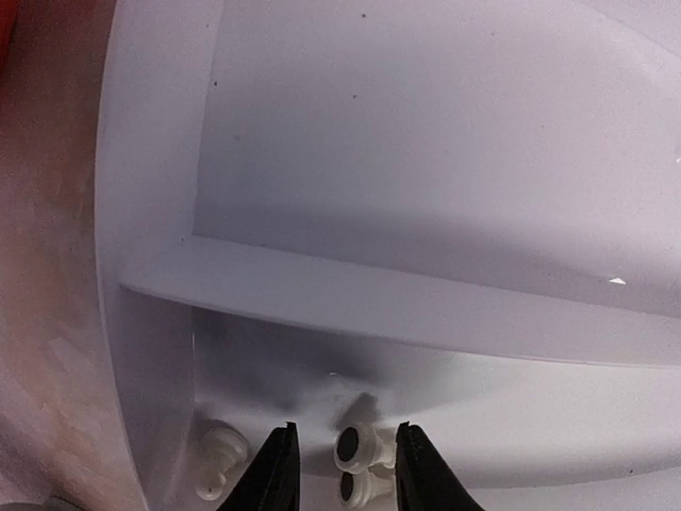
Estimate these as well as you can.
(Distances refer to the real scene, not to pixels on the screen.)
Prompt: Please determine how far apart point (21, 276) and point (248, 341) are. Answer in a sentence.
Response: I'd say 89 mm.

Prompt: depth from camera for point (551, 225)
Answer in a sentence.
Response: It's roughly 85 mm from the lens.

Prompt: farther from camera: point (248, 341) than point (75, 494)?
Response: No.

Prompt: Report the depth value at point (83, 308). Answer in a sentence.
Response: It's roughly 101 mm from the lens.

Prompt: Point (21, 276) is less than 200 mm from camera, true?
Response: Yes.

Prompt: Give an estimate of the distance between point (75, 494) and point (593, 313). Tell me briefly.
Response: About 252 mm, straight-line.

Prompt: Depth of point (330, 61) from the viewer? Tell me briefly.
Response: Depth: 76 mm.

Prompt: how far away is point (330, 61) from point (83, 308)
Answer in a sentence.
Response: That's roughly 103 mm.

